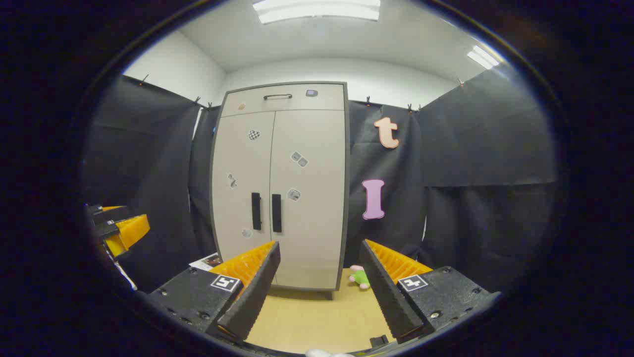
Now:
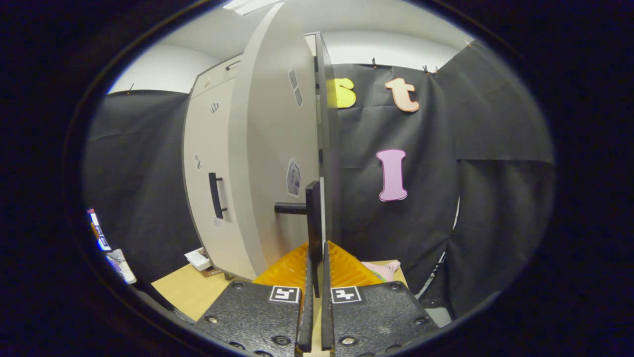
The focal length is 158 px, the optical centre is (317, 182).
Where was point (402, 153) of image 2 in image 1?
[381, 182]
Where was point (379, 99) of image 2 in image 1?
[367, 137]
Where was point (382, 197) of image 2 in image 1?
[365, 216]
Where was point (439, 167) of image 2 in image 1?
[410, 193]
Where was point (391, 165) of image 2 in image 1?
[372, 191]
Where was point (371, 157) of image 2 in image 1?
[357, 185]
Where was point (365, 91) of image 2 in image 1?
[357, 129]
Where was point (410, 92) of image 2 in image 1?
[393, 130]
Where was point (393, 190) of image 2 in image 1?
[374, 210]
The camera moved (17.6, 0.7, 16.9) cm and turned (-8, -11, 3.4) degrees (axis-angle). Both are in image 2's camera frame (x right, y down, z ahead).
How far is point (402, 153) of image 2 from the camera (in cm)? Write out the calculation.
Match in image 1: (381, 182)
Lens distortion: too large to triangulate
Depth by eye ≈ 78.2 cm
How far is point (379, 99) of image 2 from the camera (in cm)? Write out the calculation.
Match in image 1: (367, 137)
Lens distortion: too large to triangulate
Depth by eye ≈ 78.8 cm
